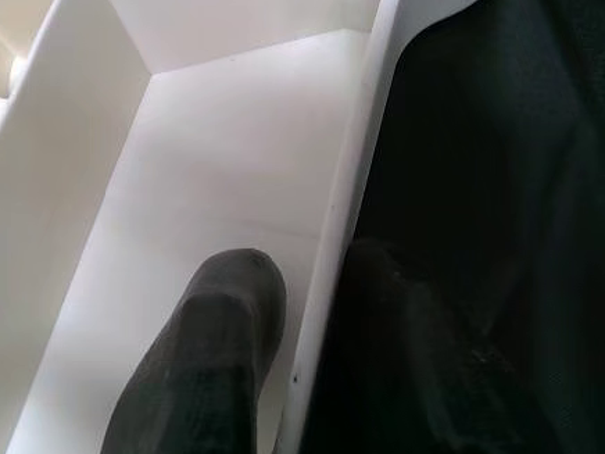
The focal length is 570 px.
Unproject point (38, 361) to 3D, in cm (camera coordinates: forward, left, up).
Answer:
(11.6, 5.7, -2.9)

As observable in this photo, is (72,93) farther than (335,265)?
Yes

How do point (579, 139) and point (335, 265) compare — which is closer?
point (335, 265)

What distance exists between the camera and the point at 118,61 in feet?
0.440

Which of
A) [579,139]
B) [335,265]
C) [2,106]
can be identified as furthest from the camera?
[579,139]

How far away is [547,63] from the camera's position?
136 mm

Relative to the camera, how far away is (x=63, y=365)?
0.115 m

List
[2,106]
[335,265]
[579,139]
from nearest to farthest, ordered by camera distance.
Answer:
[335,265] < [2,106] < [579,139]

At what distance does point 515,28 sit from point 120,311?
4.52 inches

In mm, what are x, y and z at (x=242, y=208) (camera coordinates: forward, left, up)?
(130, 14, 4)

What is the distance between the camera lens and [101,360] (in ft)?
0.377

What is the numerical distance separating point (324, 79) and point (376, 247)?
0.060 metres

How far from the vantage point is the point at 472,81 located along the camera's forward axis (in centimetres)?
13.6

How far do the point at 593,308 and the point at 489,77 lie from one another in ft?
0.188

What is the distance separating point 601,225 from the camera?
119 millimetres

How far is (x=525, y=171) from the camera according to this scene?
12.5 cm

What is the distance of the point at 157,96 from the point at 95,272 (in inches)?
1.93

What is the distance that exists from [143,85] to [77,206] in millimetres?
39

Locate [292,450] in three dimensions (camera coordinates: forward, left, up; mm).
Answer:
(66, 1, -26)

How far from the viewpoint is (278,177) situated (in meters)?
0.130

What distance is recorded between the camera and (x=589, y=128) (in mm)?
128

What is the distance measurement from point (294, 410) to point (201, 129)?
0.284 feet
